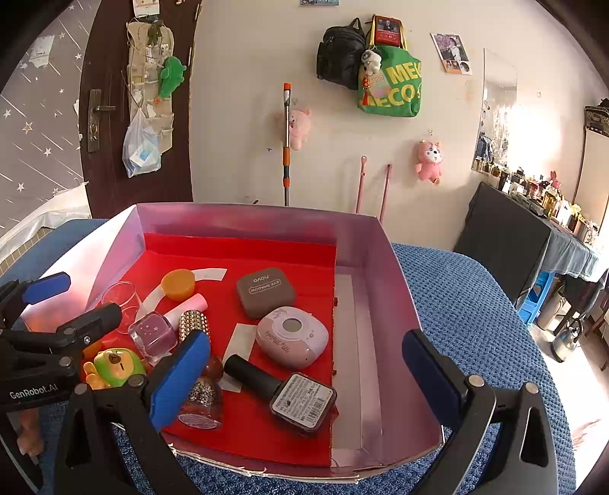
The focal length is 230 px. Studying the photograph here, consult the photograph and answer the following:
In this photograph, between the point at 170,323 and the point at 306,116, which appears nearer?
the point at 170,323

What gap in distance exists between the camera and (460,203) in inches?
47.21

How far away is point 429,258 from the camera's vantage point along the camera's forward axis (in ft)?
1.034

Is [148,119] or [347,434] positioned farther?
[148,119]

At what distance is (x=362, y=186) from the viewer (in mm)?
1238

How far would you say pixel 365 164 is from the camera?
3.836 ft

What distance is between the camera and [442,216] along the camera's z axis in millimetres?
1264

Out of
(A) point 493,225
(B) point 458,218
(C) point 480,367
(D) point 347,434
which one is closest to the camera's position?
(D) point 347,434

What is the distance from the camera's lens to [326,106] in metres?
1.021

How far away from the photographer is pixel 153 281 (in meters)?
0.228

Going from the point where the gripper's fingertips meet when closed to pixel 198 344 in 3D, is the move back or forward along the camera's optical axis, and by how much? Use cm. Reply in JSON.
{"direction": "back", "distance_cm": 3.5}

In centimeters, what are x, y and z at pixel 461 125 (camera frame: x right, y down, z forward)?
(90.1, -80.1, 94.2)

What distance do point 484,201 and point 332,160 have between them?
943mm

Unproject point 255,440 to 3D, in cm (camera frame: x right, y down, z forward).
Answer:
(-3.1, 11.0, 11.3)

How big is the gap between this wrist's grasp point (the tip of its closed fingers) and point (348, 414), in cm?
7.2

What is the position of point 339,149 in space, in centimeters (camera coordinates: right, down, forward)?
(18.5, -62.3, 114.6)

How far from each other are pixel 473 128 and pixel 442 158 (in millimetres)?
312

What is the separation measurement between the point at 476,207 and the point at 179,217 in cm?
152.1

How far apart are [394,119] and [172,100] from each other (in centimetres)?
121.5

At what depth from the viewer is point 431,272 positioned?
0.928 ft

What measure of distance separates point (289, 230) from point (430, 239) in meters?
1.387

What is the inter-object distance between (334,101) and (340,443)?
4.316 feet

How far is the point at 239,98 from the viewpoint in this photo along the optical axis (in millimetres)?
1031

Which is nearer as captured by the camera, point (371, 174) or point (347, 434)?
point (347, 434)

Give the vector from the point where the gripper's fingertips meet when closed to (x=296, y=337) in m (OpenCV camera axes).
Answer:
(-0.007, 0.014, 0.026)

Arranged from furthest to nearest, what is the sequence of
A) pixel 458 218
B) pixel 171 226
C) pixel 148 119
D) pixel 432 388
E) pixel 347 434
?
pixel 458 218 > pixel 148 119 > pixel 171 226 > pixel 347 434 > pixel 432 388

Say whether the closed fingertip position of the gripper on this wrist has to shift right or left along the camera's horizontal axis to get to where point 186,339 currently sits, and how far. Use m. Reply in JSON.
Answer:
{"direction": "left", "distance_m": 0.054}
